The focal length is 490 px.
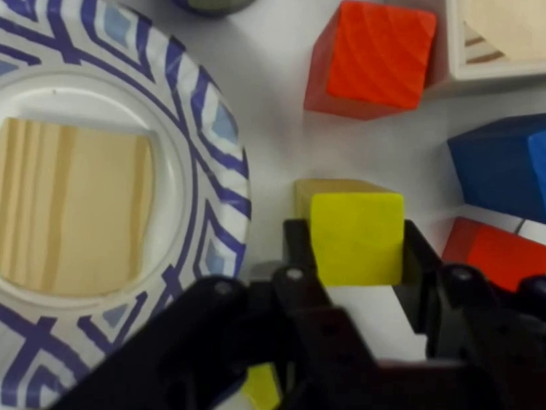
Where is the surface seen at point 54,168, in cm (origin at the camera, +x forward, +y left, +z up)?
(19.4, 8.8, 1.4)

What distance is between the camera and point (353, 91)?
0.523 ft

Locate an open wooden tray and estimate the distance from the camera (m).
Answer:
(534, 69), 0.157 m

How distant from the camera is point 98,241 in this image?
0.20 m

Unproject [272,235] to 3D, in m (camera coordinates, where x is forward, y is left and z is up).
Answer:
(0.215, 0.000, -0.013)

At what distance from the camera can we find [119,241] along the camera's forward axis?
0.656ft

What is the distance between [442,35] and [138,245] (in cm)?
13.8

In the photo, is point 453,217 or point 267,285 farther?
point 453,217

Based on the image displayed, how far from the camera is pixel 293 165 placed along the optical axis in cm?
21.2

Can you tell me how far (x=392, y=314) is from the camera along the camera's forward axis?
22.0 cm

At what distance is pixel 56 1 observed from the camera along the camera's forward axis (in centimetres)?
15.7

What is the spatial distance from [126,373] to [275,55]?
6.02 inches

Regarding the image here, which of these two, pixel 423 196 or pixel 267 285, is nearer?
pixel 267 285

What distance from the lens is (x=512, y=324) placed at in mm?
101

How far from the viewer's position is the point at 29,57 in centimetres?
17.9

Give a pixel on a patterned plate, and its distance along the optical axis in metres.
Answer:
[220, 209], 0.169 metres

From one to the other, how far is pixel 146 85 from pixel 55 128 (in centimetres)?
4.3

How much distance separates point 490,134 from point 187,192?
0.12 meters

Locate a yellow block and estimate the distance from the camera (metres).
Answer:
(357, 239), 0.156 metres

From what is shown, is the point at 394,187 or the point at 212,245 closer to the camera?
the point at 212,245
